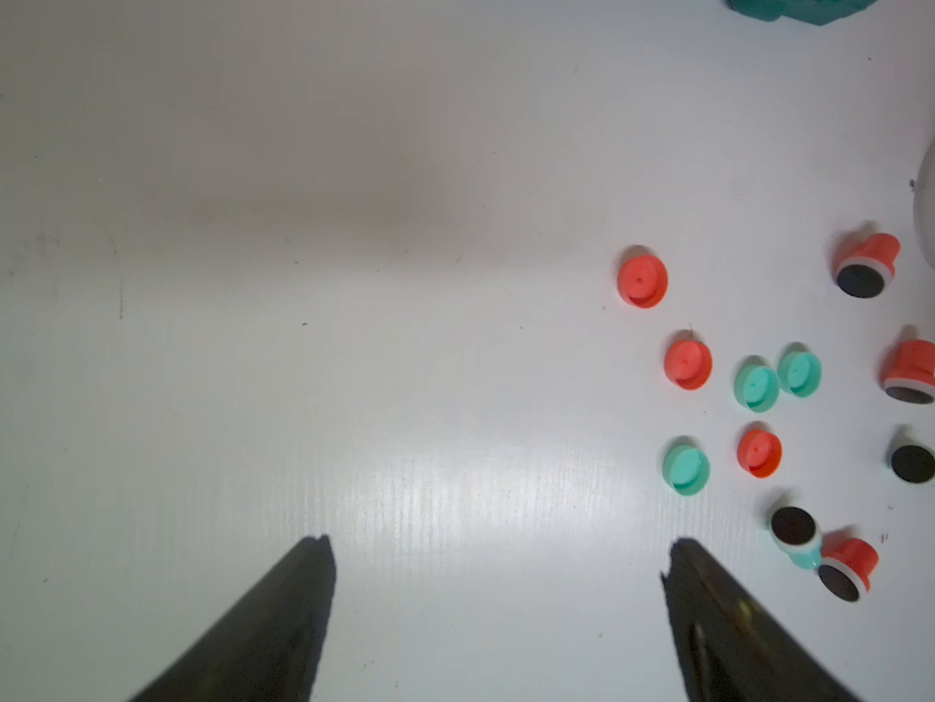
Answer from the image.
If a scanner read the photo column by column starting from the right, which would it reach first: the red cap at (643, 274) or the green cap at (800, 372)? the green cap
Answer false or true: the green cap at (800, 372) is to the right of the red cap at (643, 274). true
